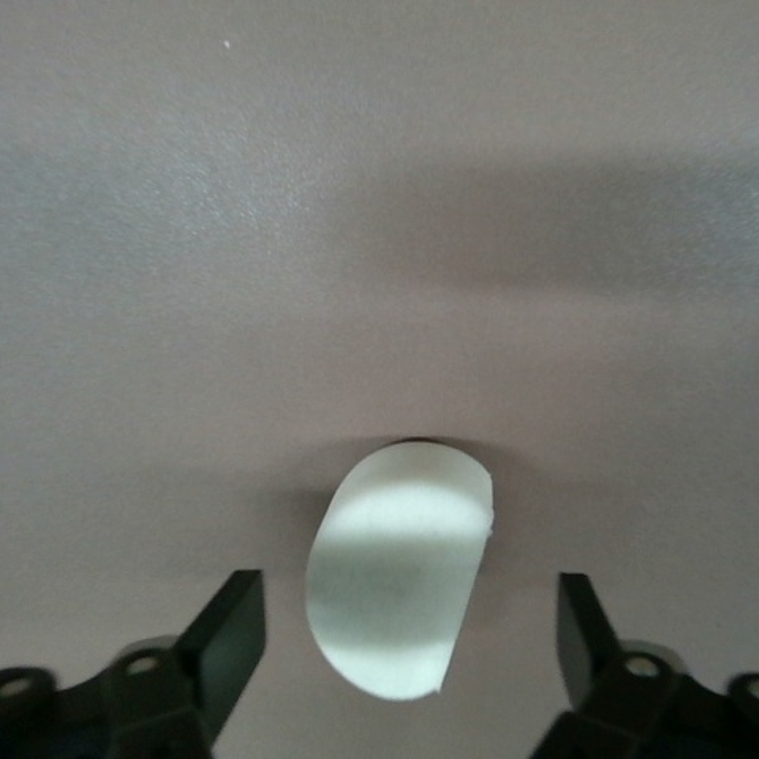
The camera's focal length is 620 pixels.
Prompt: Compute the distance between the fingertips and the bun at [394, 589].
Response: That's about 1.9 centimetres.

